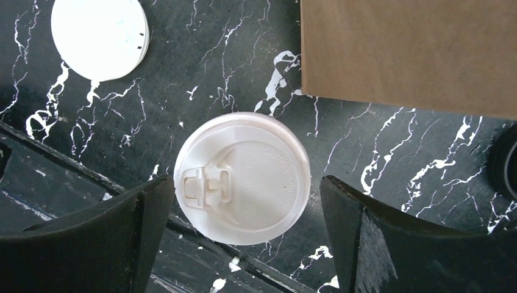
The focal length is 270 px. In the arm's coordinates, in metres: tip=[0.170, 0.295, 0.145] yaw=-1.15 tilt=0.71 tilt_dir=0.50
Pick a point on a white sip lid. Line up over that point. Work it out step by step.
White sip lid: at (242, 170)
Spot straight below the gripper: (247, 174)
Offset right in the picture ≈ -0.003 m
Offset up in the picture ≈ 0.003 m
Picture right, in the arm's axes = (cos(yaw), sin(yaw)) = (cos(-1.15), sin(-1.15)) = (0.408, -0.913)
Picture up, in the arm's axes = (-sin(yaw), cos(yaw)) = (0.913, 0.408)
Move = offset right * picture right + offset up * picture up = -0.003 * (0.408, -0.913) + 0.003 * (0.913, 0.408) = (0.002, 0.004) m
New position = tip + move = (0.170, 0.295) + (0.002, 0.004) = (0.172, 0.299) m
Distance to move = sqrt(0.002^2 + 0.004^2) = 0.004 m
Lined up before the move (within 0.02 m)? 0.004 < 0.02, so yes
